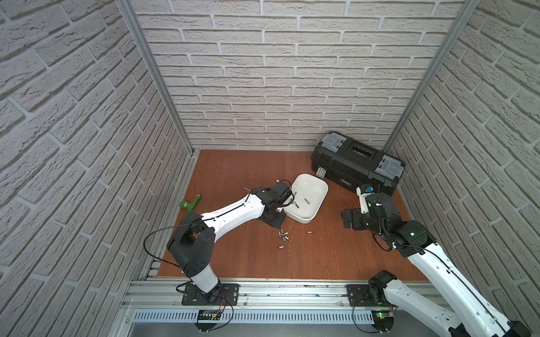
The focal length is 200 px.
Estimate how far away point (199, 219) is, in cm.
47.7
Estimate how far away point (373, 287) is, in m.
0.664
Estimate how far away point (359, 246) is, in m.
0.870
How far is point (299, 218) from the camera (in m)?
0.882
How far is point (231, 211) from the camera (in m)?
0.521
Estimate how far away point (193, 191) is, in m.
1.046
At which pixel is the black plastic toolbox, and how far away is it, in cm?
(381, 173), 90.1 cm
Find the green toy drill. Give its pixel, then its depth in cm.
(191, 207), 97.2 cm
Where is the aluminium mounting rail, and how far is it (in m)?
(253, 294), 0.766 m
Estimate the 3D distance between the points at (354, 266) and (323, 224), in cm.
20.7
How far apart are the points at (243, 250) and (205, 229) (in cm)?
44.0
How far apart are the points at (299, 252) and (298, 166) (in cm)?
47.4
